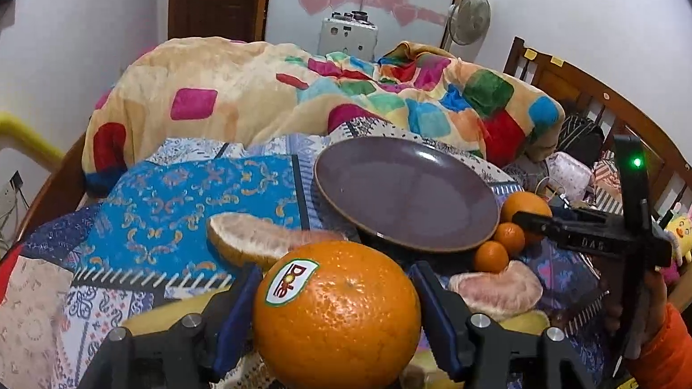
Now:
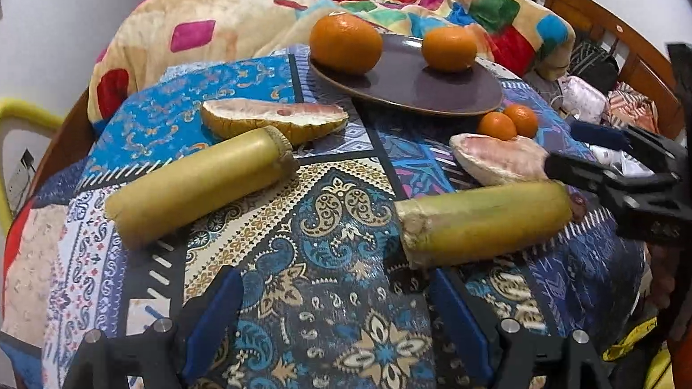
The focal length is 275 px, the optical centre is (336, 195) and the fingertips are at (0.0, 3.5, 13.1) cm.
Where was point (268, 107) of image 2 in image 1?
[277, 239]
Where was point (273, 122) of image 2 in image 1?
[284, 263]
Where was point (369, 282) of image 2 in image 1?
out of view
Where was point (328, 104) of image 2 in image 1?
[333, 230]
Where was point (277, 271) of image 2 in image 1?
out of view
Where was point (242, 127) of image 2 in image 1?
[253, 260]
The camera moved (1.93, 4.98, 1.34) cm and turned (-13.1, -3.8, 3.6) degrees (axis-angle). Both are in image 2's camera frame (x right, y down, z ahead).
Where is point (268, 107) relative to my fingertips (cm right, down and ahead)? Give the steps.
In image 1: (277, 239)
Lens distortion: too large to triangulate
Depth by eye ~ 17.6 cm
Right of the camera ~ -4.6 cm
Down from the camera ~ -6.0 cm
Offset = (right, down, depth) - fingertips = (-4.6, -6.0, 17.6) - (0.0, 3.5, 13.1) = (-4.6, -9.5, 4.5) cm
Between the fingers? no
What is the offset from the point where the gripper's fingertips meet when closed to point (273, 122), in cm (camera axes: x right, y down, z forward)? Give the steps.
In image 1: (284, 263)
Lens distortion: small
Corrected for the turn = (284, 263) rotated by (13.1, 3.8, -3.6) degrees = (306, 201)
Disparity in y = 201 - 122 = 79 px
Pixels from centre = 201 - 195 = 6 px
Depth = (focal length * move down - pixels from centre * move ahead) / disparity = (275 * 4.98 - 6 * 1.34) / 79 = (1369.5 - 8.04) / 79 = 1361.46 / 79 = 17.2 cm
Right of the camera ~ -4.2 cm
Down from the camera ~ -4.8 cm
Offset = (right, down, depth) - fingertips = (-4.2, -4.8, 17.2) - (0.0, 3.5, 13.1) = (-4.2, -8.3, 4.1) cm
Between the fingers? no
